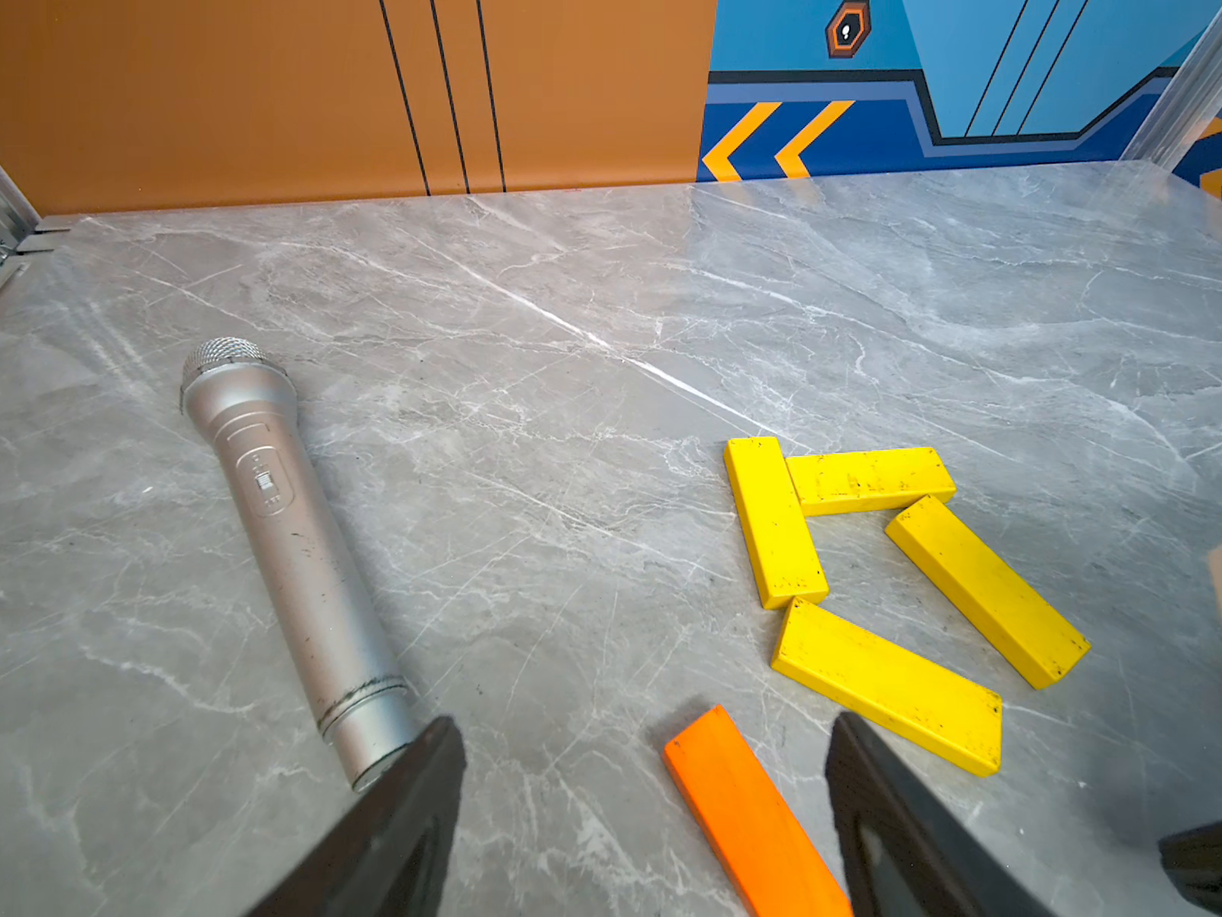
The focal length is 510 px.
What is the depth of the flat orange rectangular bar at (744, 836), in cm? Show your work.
Actual size ≈ 3.1 cm
Opposite edges: (716, 854), (789, 808)
Apparent size = √((789 − 716)² + (854 − 808)²) = 86 px
Depth = focal length × actual size ÷ apparent size = 510 × 3.1 ÷ 86 = 18.4 cm
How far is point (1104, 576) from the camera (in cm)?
27.2
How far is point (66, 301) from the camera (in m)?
0.351
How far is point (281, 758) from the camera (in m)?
0.201
